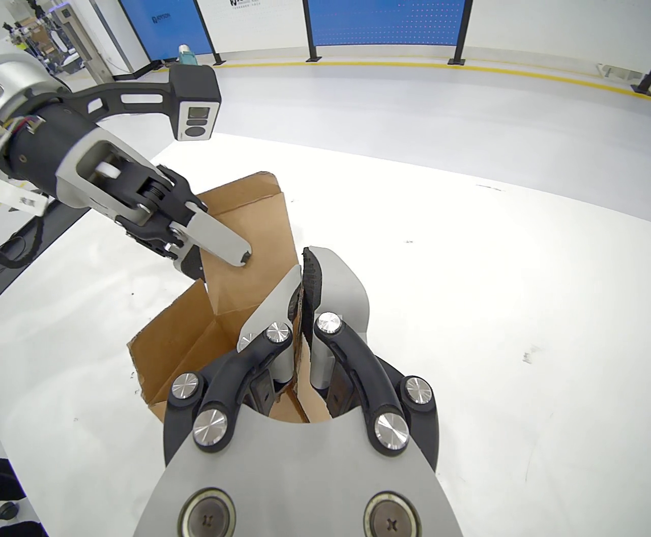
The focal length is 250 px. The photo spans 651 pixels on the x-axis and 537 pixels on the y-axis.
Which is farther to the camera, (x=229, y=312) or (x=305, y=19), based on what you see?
(x=305, y=19)

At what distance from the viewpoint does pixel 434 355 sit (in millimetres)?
221

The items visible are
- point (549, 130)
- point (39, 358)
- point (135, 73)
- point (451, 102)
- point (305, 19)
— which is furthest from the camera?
point (135, 73)

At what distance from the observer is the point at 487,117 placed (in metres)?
1.486

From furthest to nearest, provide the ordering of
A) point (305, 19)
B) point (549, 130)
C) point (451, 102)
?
point (305, 19), point (451, 102), point (549, 130)

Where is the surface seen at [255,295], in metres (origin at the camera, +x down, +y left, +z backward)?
(0.024, 0.038, -0.173)

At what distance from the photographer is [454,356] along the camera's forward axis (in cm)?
21.7

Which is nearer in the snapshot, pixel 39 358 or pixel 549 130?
pixel 39 358

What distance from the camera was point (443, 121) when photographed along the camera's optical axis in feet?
5.015

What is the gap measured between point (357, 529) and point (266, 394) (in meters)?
0.043

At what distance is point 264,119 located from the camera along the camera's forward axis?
1.934 meters

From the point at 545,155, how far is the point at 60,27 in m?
5.076

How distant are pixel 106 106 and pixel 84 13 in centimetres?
443.2

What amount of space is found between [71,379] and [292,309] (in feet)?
1.113

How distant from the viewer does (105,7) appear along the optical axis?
2.531 m

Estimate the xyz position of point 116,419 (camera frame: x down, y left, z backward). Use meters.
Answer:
(0.160, 0.194, -0.241)

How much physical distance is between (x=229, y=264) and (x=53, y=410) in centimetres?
28.9

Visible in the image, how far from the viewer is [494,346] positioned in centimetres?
21.5

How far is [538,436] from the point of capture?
0.172m

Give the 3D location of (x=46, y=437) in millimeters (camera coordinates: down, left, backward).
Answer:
(189, 280, -240)

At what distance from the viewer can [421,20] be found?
6.065 ft

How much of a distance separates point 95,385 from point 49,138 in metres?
0.264

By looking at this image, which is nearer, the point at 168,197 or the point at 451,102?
the point at 168,197
